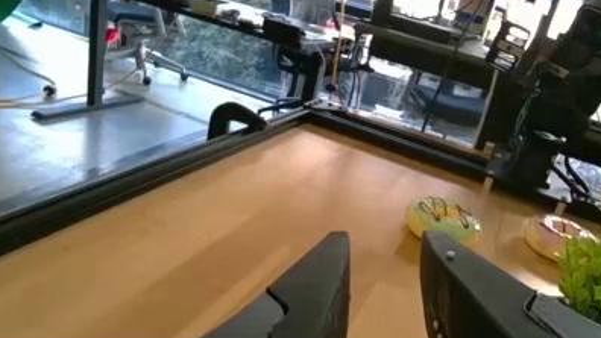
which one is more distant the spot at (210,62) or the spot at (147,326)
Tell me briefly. The spot at (210,62) is the farther one.
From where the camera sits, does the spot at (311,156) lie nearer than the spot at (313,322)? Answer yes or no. no
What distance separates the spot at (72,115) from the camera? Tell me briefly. Somewhere near 270.7 centimetres.
